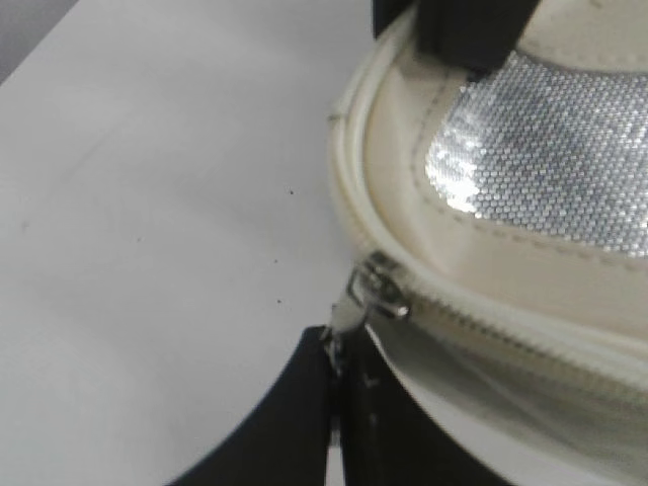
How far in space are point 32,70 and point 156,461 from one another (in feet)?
0.765

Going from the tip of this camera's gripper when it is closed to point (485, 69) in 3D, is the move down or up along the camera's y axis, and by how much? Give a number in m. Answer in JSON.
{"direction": "up", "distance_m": 0.062}

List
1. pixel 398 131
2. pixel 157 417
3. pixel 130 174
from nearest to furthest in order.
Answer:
pixel 398 131 < pixel 157 417 < pixel 130 174

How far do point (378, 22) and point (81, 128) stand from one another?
0.741ft

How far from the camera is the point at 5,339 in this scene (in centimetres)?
22.6

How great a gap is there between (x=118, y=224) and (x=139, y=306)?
4.5cm

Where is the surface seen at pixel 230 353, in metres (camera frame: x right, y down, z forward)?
(-0.039, 0.053, 0.208)

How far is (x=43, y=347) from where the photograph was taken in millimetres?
222

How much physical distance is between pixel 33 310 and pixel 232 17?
188 millimetres

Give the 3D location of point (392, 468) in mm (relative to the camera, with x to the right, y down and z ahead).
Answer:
(9, 32, 66)

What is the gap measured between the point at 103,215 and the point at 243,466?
0.680ft

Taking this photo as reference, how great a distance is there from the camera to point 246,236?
229mm

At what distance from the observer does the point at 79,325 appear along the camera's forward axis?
0.733ft

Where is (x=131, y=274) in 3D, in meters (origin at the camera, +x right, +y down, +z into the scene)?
(-0.088, 0.022, 0.230)

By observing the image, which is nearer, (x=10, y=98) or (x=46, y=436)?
(x=46, y=436)

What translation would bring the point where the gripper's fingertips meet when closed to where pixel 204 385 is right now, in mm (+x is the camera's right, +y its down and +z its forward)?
(-52, 29, 84)

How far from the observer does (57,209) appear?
0.824ft

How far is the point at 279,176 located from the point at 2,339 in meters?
0.145

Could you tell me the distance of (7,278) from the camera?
0.784ft

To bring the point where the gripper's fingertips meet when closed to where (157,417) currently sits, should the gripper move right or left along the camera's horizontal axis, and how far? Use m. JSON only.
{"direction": "left", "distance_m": 0.070}

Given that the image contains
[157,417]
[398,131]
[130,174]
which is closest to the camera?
[398,131]

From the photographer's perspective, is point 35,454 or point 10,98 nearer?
point 35,454

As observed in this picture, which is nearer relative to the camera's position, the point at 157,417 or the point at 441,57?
the point at 441,57

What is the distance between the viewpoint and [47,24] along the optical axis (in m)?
0.322

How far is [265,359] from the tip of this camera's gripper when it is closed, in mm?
91

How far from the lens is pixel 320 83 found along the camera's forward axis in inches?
10.32

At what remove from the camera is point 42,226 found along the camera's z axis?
0.815 ft
